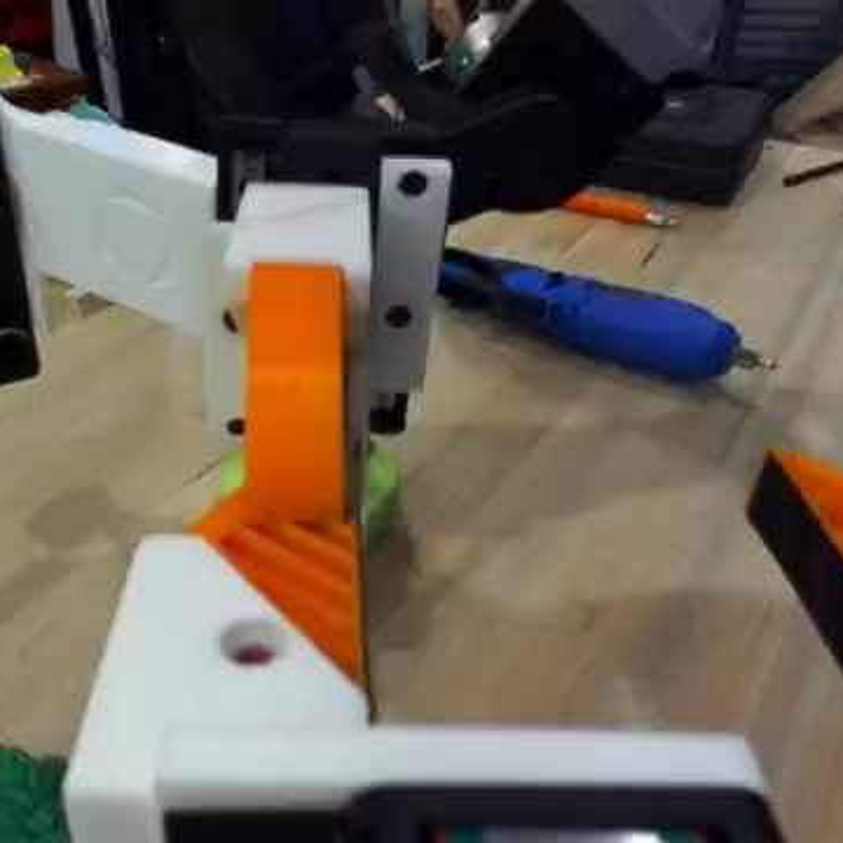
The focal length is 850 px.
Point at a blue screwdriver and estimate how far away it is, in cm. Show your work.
Position in the image: (638, 329)
Edges: (598, 357), (616, 286)
Span in pixels = √((616 − 598)² + (357 − 286)²) = 73 px
Physical span ≈ 4.5 cm
Distance = focal length × physical span ÷ span in pixels = 850 × 4.5 ÷ 73 = 52.4 cm
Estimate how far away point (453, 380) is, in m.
0.529
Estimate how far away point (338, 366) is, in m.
0.164
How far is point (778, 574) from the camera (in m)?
0.395
